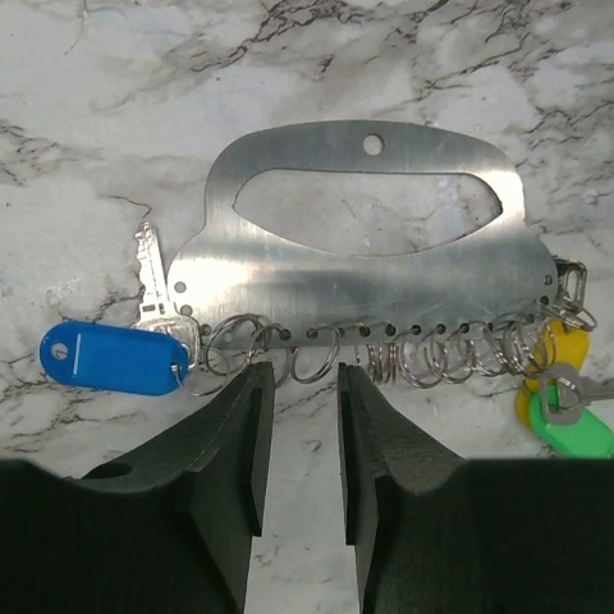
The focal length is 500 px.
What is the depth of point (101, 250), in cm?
17.2
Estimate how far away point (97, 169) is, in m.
0.17
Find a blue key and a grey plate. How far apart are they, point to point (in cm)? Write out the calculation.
Blue key: pixel (86, 354), depth ~ 17.0 cm
Grey plate: pixel (237, 267), depth ~ 18.1 cm
Offset across the image ~ 5.8 cm
Depth offset = 18.1 - 17.0 = 1.1 cm
Straight-line distance = sqrt(offset across the image**2 + depth offset**2) = sqrt(5.8**2 + 1.1**2) = 5.9 cm
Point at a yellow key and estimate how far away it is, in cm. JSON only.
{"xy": [569, 342], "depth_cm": 20.6}
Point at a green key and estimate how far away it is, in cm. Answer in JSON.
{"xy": [586, 438], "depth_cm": 20.4}
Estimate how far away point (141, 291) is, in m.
0.17
